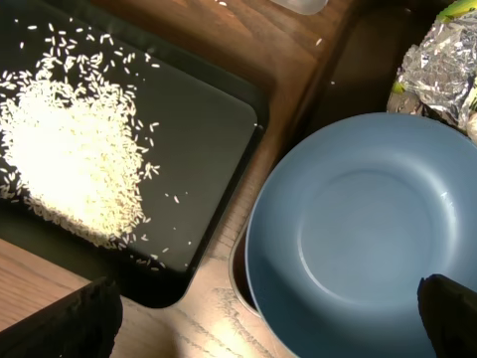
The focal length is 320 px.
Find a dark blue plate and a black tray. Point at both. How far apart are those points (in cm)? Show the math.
Dark blue plate: at (383, 212), depth ≈ 27.7 cm
Black tray: at (207, 105), depth ≈ 27.1 cm
Offset across the image ≈ 17.5 cm
Depth offset = 27.7 - 27.1 = 0.6 cm
Total distance = √(offset across the image² + depth offset²) = √(17.5² + 0.6²) = 17.5 cm
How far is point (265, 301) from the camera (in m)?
0.243
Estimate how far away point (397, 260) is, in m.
0.281
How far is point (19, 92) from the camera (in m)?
0.270
